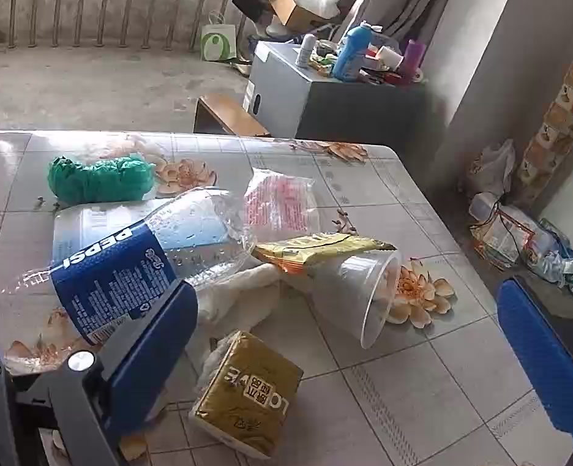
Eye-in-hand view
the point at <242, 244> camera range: 0.3m
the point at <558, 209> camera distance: 1.5m
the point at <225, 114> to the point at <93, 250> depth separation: 1.0m
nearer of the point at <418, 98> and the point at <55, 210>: the point at <55, 210>
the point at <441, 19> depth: 1.3m
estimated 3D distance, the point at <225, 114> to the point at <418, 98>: 0.7m
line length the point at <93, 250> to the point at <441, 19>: 1.6m
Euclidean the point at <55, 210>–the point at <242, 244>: 0.2m
